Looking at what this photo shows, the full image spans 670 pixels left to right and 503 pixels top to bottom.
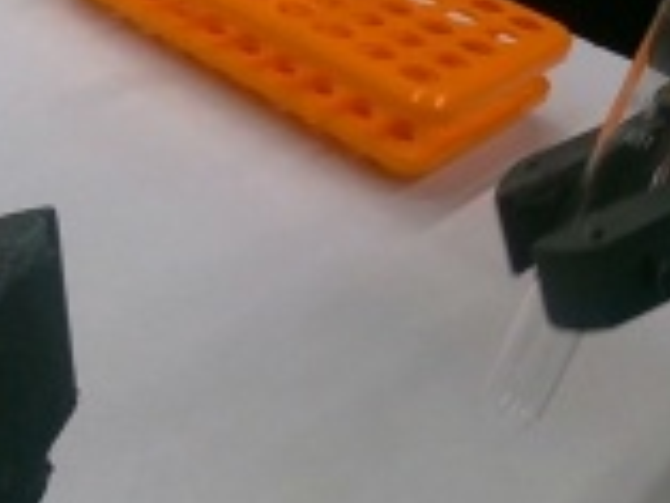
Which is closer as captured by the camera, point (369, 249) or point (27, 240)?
point (27, 240)

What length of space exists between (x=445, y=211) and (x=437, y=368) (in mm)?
94

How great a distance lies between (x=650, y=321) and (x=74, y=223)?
21.6 centimetres

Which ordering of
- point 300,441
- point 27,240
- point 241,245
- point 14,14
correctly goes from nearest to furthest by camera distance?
point 27,240, point 300,441, point 241,245, point 14,14

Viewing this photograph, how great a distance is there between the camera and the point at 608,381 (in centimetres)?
31.6

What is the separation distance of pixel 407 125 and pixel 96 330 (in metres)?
0.162

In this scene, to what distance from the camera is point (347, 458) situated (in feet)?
0.888

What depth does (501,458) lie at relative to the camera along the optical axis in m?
0.280

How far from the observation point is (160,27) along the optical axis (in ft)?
1.434

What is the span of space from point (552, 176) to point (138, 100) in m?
0.265

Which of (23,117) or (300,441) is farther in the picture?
(23,117)

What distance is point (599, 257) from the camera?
6.46 inches

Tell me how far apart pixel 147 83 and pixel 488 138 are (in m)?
0.160

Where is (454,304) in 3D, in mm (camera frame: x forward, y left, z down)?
(336, -44, 19)

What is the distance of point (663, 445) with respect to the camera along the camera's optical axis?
0.969 ft

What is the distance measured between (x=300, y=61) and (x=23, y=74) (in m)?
0.125

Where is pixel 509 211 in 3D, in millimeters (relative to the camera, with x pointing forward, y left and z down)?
(187, -36, -8)

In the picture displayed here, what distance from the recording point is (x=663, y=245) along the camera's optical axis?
0.544 ft

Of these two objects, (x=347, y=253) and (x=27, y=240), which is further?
(x=347, y=253)

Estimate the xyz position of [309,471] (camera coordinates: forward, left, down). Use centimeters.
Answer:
(26.5, 0.7, 6.2)

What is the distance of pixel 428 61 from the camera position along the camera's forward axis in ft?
1.246

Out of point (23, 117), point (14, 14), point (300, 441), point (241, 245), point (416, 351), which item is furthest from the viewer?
point (14, 14)

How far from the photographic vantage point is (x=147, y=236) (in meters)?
0.336
